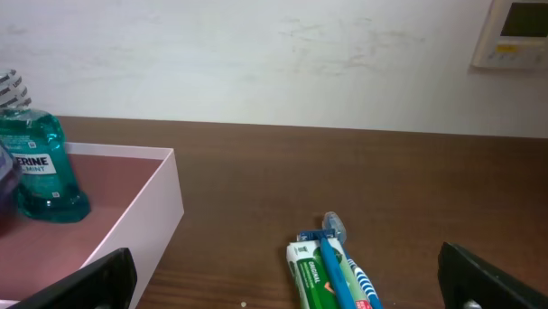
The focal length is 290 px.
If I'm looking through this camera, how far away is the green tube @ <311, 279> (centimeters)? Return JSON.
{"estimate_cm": 25.6}
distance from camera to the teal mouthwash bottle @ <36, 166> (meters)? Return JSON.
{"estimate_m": 0.306}
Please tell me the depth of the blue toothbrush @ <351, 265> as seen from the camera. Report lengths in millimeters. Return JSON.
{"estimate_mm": 280}
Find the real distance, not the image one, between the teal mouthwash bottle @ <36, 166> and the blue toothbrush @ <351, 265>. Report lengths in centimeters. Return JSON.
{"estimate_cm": 33.9}
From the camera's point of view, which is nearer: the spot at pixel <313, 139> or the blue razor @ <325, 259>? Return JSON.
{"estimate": "blue razor @ <325, 259>"}
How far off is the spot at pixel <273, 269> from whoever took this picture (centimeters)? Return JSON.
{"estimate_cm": 30.1}
